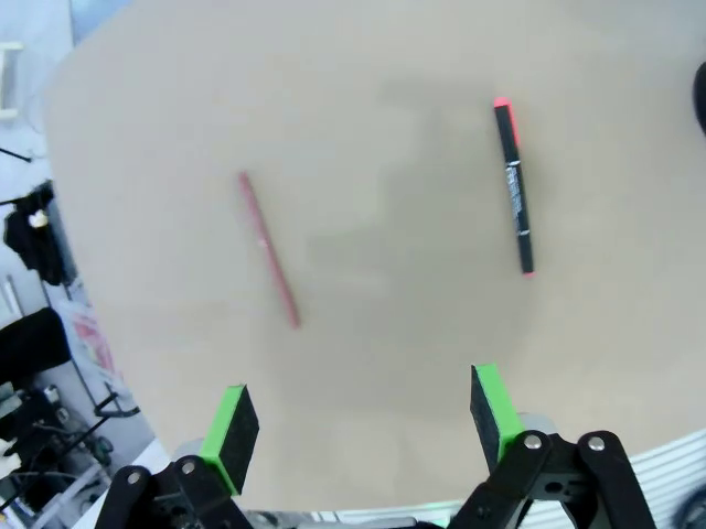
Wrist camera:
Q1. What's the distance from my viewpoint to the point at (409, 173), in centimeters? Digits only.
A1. 29.8

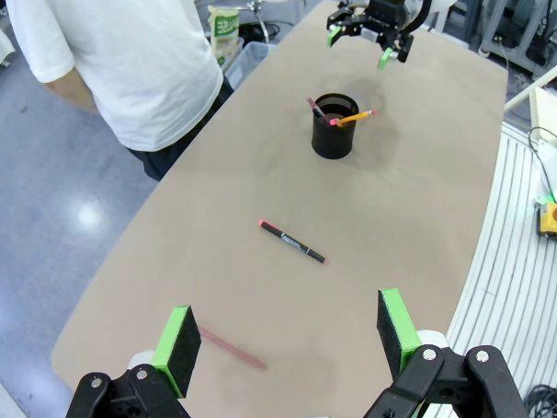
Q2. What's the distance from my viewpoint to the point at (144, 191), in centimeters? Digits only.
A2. 175.3

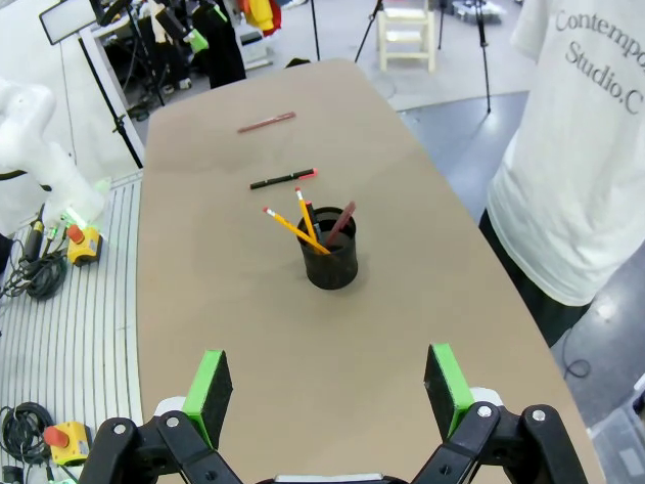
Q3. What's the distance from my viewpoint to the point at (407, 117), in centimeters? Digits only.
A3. 231.4

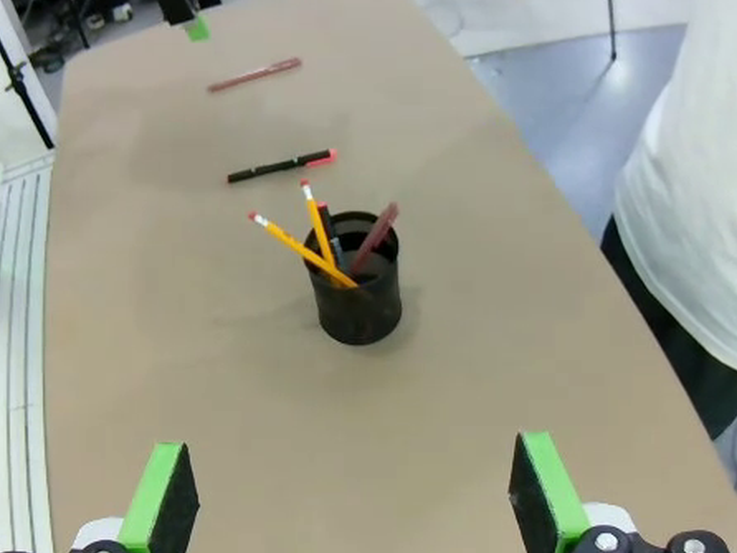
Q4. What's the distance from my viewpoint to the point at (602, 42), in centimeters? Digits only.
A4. 239.3

